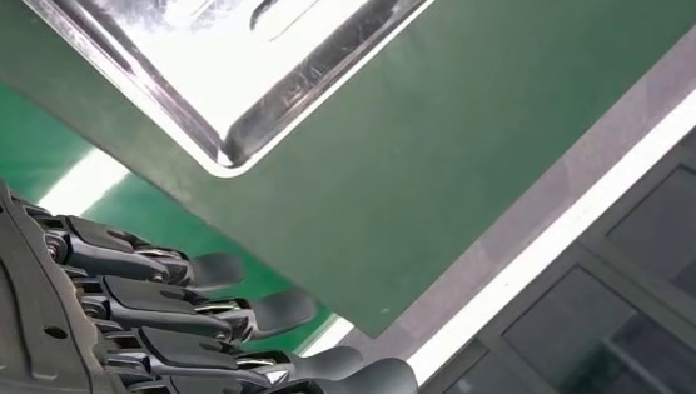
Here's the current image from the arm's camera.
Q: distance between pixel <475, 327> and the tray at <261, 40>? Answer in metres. Around 2.68 metres.
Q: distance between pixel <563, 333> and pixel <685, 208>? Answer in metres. It comes to 0.85 metres.
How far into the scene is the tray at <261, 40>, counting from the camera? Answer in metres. 0.29 metres, roughly.
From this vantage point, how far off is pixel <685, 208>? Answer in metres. About 2.78 metres from the camera.
